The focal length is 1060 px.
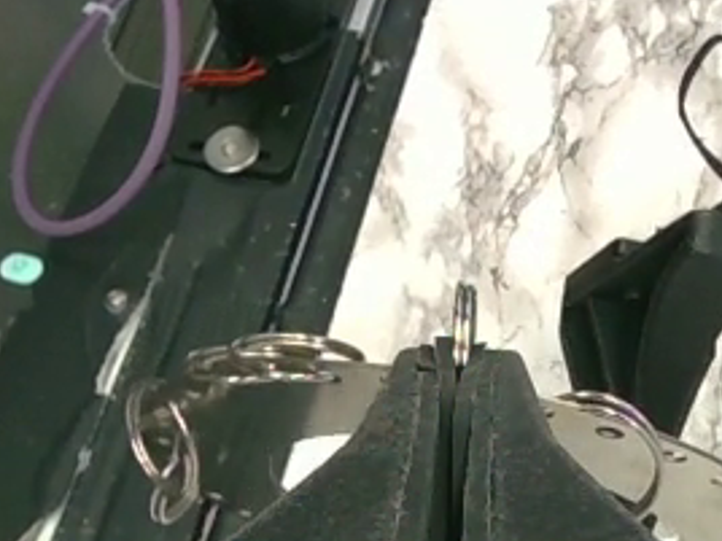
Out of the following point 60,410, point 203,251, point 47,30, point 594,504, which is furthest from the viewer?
point 47,30

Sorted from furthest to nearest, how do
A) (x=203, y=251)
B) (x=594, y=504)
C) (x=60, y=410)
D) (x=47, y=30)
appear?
(x=47, y=30)
(x=203, y=251)
(x=60, y=410)
(x=594, y=504)

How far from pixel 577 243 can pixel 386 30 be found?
0.18 metres

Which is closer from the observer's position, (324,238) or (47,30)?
(324,238)

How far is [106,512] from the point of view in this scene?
499 mm

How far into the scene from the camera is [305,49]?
1.972 feet

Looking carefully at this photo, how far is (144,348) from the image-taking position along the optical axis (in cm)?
53.7

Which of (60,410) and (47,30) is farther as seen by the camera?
(47,30)

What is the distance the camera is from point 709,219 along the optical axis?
225mm

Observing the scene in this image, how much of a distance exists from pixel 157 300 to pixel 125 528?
11.5 cm

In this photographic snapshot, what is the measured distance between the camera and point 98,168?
595 millimetres

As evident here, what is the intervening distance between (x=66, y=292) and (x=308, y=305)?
123 mm

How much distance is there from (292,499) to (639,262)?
0.589 feet

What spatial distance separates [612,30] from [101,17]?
0.30 metres

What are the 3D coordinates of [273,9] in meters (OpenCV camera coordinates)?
(-0.045, -0.139, 0.568)

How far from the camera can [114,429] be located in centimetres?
51.9

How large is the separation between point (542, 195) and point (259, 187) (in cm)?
15.1

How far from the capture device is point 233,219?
0.57 m

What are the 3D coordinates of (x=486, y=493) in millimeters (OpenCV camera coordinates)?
(11, 19, 91)

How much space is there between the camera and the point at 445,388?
0.406ft

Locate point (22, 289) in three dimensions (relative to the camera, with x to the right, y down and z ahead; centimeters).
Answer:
(-16.9, 0.9, 56.3)

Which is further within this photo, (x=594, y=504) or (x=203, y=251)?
(x=203, y=251)

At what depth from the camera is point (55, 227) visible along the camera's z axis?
0.55 meters
